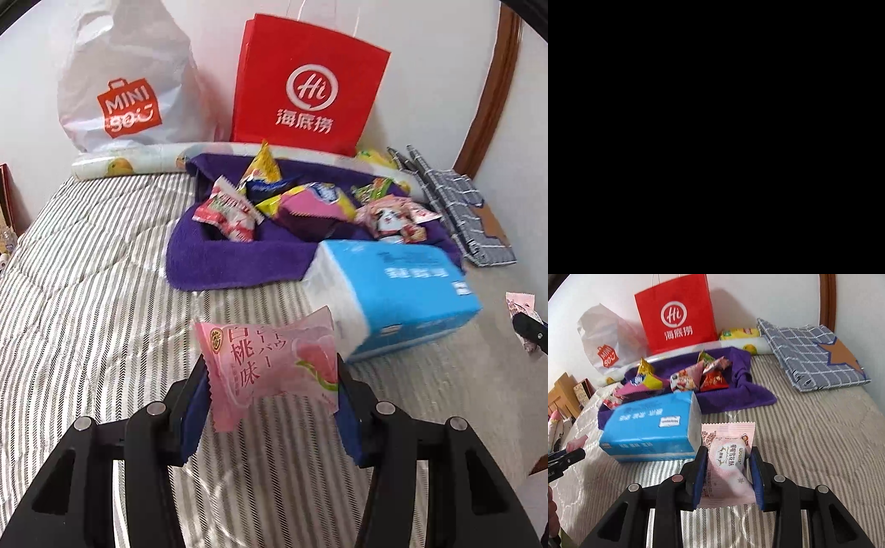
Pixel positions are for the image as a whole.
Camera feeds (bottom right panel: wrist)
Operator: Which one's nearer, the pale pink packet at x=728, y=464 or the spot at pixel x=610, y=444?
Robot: The pale pink packet at x=728, y=464.
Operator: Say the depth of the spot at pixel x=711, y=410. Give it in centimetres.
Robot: About 25.1 centimetres.
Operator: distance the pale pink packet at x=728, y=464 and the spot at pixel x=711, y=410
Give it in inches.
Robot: About 6.1 inches.
